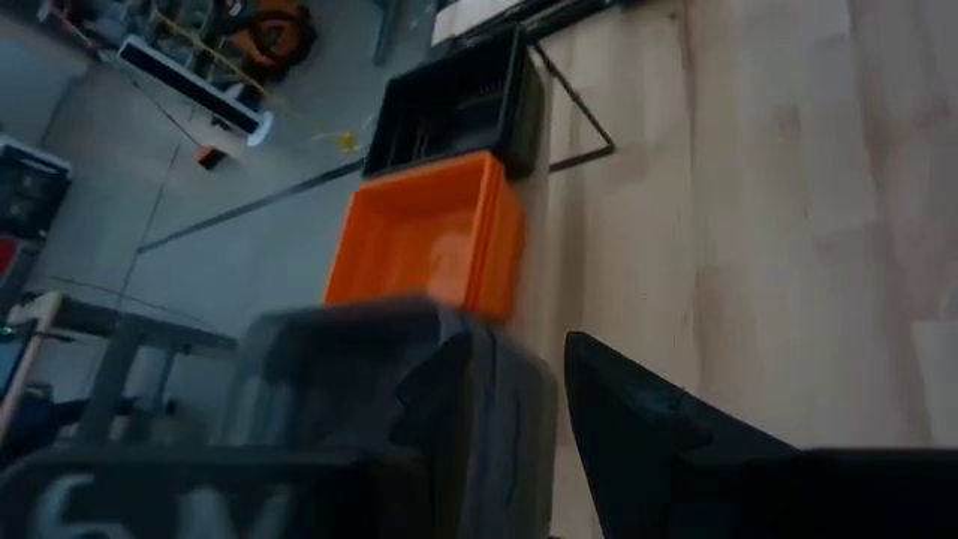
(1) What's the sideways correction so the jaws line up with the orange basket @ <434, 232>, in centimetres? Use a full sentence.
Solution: The arm's lateral step to align the jaws with the orange basket @ <434, 232> is 5.4 cm to the left.
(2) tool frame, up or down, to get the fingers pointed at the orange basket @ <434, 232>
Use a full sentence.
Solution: For pointing at the orange basket @ <434, 232>, the required vertical shift in the gripper's frame is down.
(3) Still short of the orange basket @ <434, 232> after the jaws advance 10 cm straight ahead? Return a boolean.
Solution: true
